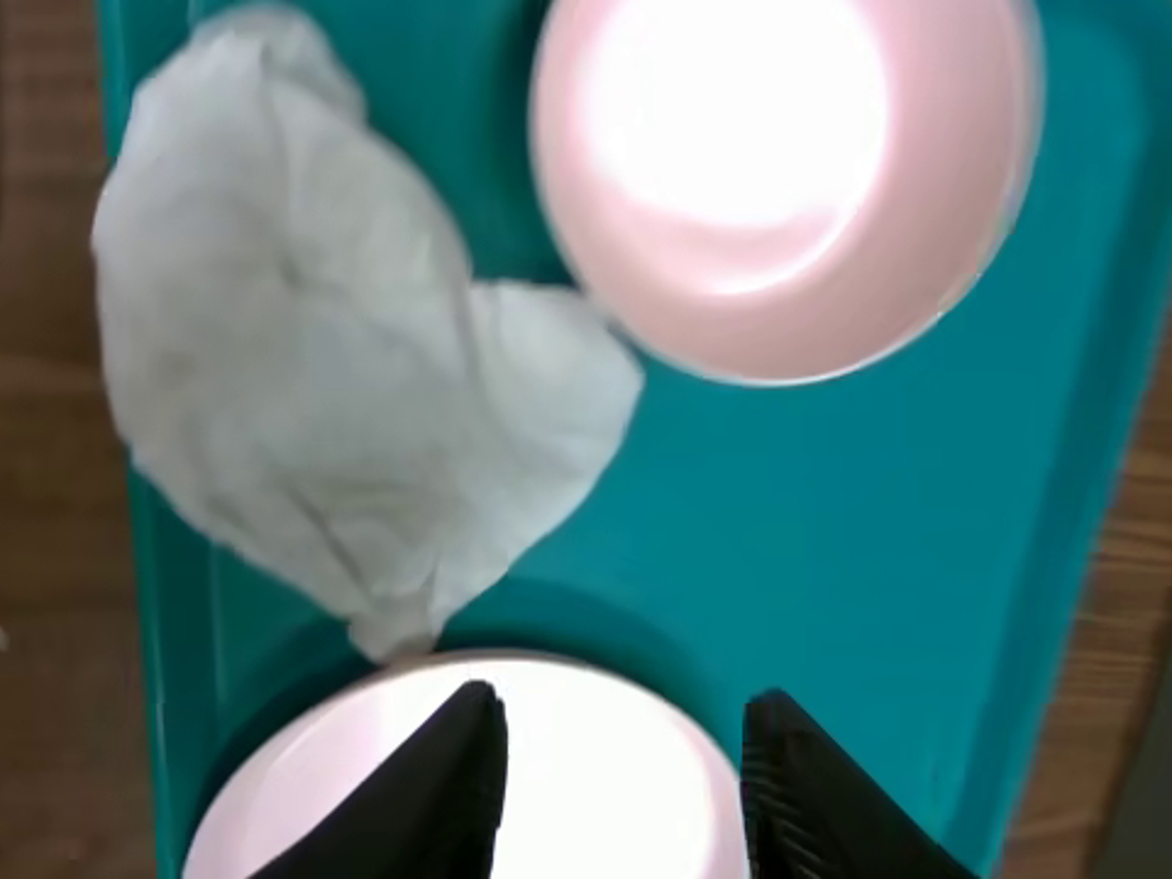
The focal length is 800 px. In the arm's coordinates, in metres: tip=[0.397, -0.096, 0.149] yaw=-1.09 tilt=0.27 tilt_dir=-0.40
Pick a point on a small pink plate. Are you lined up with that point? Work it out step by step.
Small pink plate: at (784, 142)
Spot straight below the gripper: (527, 431)
Error right in the image: about 0.073 m
Error up in the image: about 0.077 m
Image right, in the arm's axes = (cos(yaw), sin(yaw)) = (cos(-1.09), sin(-1.09)) = (0.462, -0.887)
Image up, in the arm's axes = (-sin(yaw), cos(yaw)) = (0.887, 0.462)
Move = error right * image right + error up * image up = 0.073 * (0.462, -0.887) + 0.077 * (0.887, 0.462) = (0.102, -0.029) m
Target = tip + move = (0.397, -0.096) + (0.102, -0.029) = (0.499, -0.125) m
Length of the move = sqrt(0.102^2 + (-0.029)^2) = 0.106 m
Lined up (within 0.02 m)? 0.106 >= 0.02, so no
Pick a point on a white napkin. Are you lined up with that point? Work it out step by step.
White napkin: at (372, 406)
Spot straight below the gripper: (527, 431)
Error right in the image: about -0.041 m
Error up in the image: about 0.008 m
Image right, in the arm's axes = (cos(yaw), sin(yaw)) = (cos(-1.09), sin(-1.09)) = (0.462, -0.887)
Image up, in the arm's axes = (-sin(yaw), cos(yaw)) = (0.887, 0.462)
Move = error right * image right + error up * image up = -0.041 * (0.462, -0.887) + 0.008 * (0.887, 0.462) = (-0.012, 0.040) m
Target = tip + move = (0.397, -0.096) + (-0.012, 0.040) = (0.385, -0.056) m
Length of the move = sqrt((-0.012)^2 + 0.040^2) = 0.042 m
Lined up (within 0.02 m)? 0.042 >= 0.02, so no
